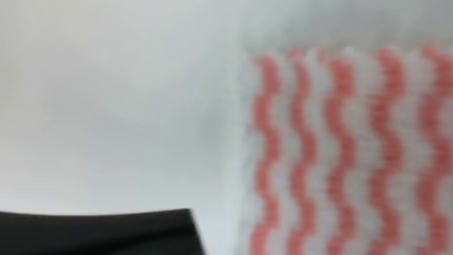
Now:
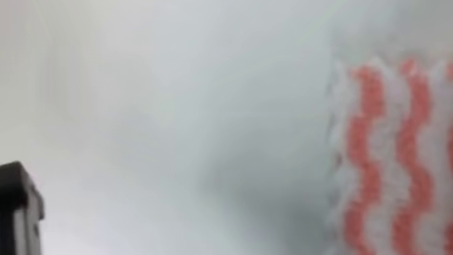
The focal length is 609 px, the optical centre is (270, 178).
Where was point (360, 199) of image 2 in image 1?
[267, 157]
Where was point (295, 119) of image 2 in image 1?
[218, 96]
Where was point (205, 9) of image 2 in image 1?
[146, 7]
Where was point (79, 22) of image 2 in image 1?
[42, 19]
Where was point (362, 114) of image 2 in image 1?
[268, 90]
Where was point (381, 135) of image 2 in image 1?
[282, 105]
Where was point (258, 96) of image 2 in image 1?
[189, 78]
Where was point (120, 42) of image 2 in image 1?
[76, 36]
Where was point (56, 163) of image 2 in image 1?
[23, 141]
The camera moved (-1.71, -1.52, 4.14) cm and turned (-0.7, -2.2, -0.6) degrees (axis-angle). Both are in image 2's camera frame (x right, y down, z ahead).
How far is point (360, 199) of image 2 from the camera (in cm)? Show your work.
Same point in image 1: (267, 157)
Lens distortion: small
Without the rotation = (267, 157) rotated by (0.7, 2.2, 0.6) degrees = (291, 150)
Shift in x = 291 - 360 = -69 px
Pixels from centre = 291 - 270 = 21 px
Depth = (focal length * move right - pixels from centre * move ahead) / shift = (609 * (-1.71) - 21 * 4.14) / (-69) = (-1041.39 - 86.94) / (-69) = -1128.33 / (-69) = 16.4 cm
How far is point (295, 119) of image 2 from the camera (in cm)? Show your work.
Same point in image 1: (218, 96)
Lens distortion: small
Without the rotation = (218, 96) rotated by (0.7, 2.2, 0.6) degrees = (242, 88)
Shift in x = 242 - 295 = -53 px
Pixels from centre = 242 - 270 = -28 px
Depth = (focal length * move right - pixels from centre * move ahead) / shift = (609 * (-1.71) - (-28) * 4.14) / (-53) = (-1041.39 - (-115.92)) / (-53) = -925.47 / (-53) = 17.5 cm
